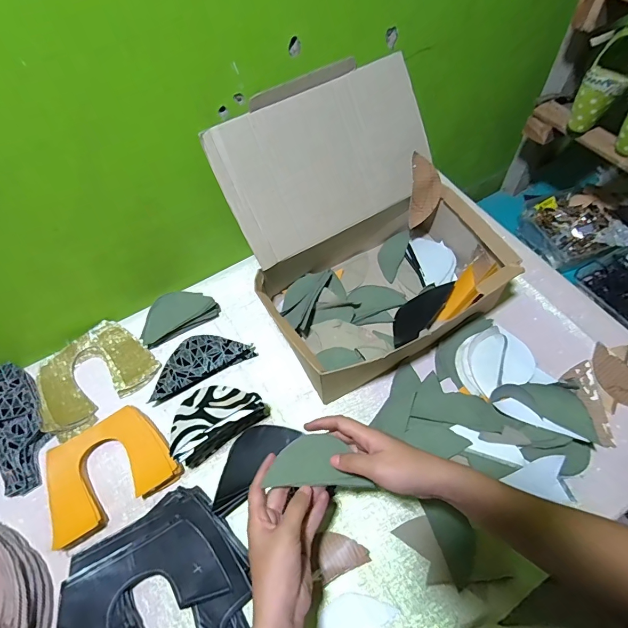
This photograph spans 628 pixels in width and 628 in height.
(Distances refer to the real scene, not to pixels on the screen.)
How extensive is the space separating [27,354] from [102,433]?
0.667 feet

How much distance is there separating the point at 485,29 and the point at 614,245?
44.6 centimetres

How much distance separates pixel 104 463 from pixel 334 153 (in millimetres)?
535

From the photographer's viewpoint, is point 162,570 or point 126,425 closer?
point 162,570

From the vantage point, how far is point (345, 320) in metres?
0.608

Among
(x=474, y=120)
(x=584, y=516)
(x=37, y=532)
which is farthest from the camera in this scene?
(x=474, y=120)

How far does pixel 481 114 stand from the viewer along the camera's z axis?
30.66 inches

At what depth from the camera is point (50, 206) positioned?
46.9 cm

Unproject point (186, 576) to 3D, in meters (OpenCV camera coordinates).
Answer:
(-0.144, 0.295, 0.444)

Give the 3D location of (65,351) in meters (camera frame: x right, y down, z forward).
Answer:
(-0.385, 0.057, 0.612)

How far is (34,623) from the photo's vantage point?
429 mm

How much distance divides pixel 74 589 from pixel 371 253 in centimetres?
60.0

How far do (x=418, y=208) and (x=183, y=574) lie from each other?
1.921 feet

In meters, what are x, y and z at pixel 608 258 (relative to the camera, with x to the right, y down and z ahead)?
(0.551, -0.104, 0.740)

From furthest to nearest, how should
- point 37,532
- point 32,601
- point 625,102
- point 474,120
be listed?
point 474,120
point 625,102
point 37,532
point 32,601

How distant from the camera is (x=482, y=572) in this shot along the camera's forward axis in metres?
0.446

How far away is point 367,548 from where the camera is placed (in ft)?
1.546

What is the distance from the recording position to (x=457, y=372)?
1.857 ft

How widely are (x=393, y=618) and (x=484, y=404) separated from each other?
0.272 m

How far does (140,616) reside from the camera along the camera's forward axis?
0.445 m

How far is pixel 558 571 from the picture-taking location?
0.333m

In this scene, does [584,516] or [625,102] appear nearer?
[584,516]

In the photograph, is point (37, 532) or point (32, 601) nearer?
point (32, 601)
